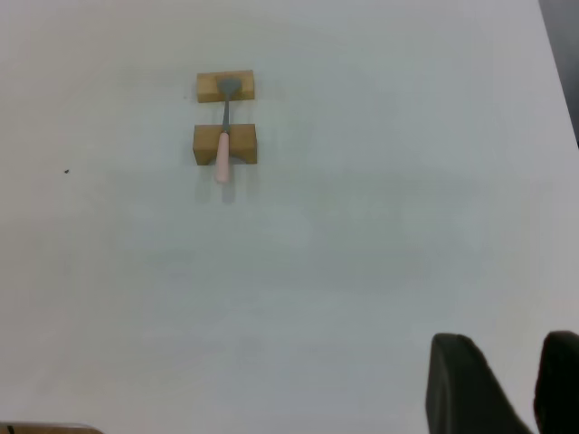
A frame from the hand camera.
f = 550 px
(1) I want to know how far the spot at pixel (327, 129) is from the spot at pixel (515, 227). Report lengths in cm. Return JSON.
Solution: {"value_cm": 20.9}
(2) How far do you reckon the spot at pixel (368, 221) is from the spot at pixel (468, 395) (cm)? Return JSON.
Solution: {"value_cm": 44.0}
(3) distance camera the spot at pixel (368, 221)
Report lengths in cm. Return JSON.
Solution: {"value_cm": 52.9}
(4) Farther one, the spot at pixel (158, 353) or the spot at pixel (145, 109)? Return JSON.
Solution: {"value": "spot at pixel (145, 109)"}
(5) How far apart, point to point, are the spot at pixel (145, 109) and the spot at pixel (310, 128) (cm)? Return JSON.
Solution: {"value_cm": 17.9}
